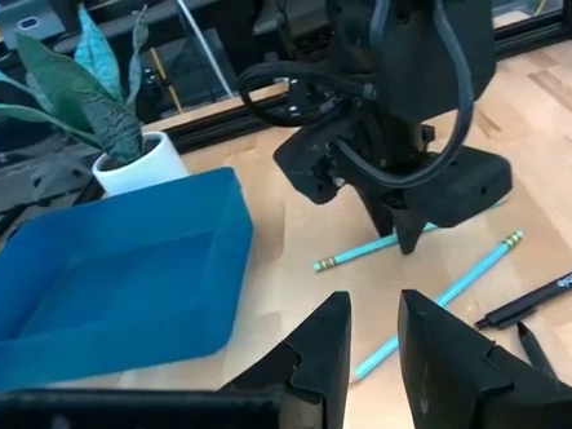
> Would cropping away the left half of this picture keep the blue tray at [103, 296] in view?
no
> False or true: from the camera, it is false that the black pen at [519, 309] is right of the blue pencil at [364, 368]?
false
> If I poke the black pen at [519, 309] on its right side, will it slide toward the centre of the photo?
yes
